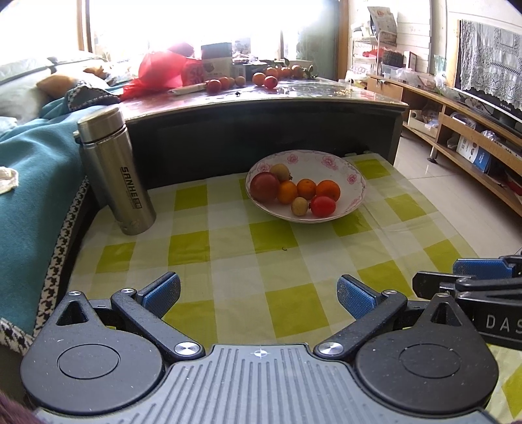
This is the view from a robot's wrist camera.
Q1. Suppose each object is pasted where the other one was. Is the red tomato near (322, 205) now to the right or left of the steel flask?
A1. Left

Q2. If this photo were mirrored left-to-right, would the steel flask appear on the right or left of the red tomato near (322, 205)?
A2. Right

Q3. For the part of the white flowered plate near (342, 169) to be kept by the crop, which half of the frame should be trimmed off, left or right?
A3. Left

